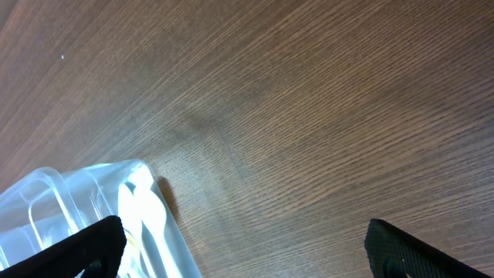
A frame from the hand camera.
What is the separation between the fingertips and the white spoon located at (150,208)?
Around 20 cm.
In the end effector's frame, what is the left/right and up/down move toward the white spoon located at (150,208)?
Left by 10 cm and down by 11 cm.
